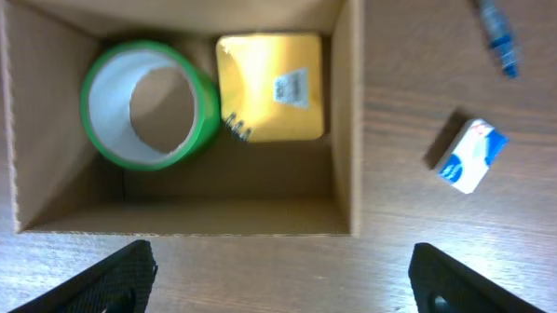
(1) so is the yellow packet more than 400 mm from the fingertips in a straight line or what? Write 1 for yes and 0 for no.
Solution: 0
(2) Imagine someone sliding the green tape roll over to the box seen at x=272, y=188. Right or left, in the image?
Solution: Right.
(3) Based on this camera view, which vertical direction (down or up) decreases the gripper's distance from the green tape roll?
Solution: Up.
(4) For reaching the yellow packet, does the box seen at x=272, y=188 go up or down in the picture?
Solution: Up.
